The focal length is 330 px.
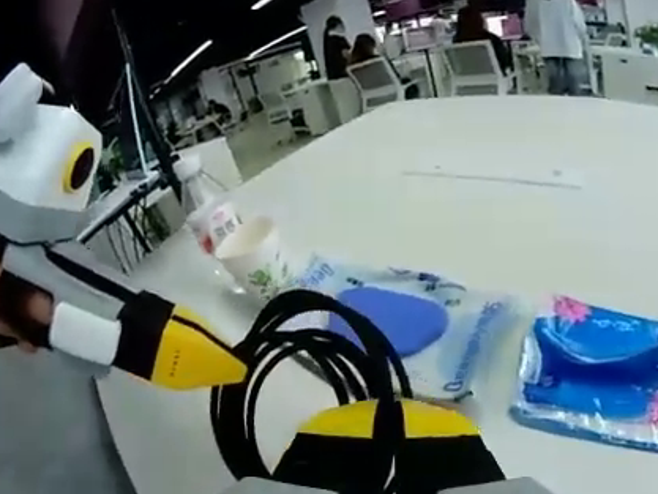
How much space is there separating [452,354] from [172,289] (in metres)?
0.438

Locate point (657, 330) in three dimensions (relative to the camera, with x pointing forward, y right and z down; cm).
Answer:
(15.0, 23.8, 6.2)

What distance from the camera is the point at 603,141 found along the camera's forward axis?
0.419 metres

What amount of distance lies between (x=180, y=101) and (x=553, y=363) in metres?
6.180

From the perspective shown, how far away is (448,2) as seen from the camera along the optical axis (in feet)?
13.181

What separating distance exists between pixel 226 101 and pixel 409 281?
19.542 feet

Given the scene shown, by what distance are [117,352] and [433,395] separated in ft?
0.595

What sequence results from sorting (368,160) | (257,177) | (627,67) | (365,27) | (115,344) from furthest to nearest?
1. (365,27)
2. (627,67)
3. (257,177)
4. (368,160)
5. (115,344)

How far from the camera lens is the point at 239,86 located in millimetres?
5279

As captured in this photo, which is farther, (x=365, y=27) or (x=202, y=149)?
(x=365, y=27)

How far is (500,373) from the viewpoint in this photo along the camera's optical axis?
199 mm

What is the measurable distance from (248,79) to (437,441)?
6187 mm

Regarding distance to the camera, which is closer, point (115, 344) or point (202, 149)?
point (115, 344)

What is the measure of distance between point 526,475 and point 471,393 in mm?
65

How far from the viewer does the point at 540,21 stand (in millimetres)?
1625

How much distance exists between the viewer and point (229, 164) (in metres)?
2.097

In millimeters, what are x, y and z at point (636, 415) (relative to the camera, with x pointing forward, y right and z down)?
(118, 183, 106)

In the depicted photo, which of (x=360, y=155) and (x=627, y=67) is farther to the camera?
(x=627, y=67)

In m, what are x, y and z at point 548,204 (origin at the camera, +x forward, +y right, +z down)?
(0.334, 0.259, -0.053)

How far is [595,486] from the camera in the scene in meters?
0.104

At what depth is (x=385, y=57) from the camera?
2505mm

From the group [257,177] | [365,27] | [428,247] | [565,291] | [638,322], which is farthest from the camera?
[365,27]

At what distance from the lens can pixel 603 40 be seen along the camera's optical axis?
2.571 meters
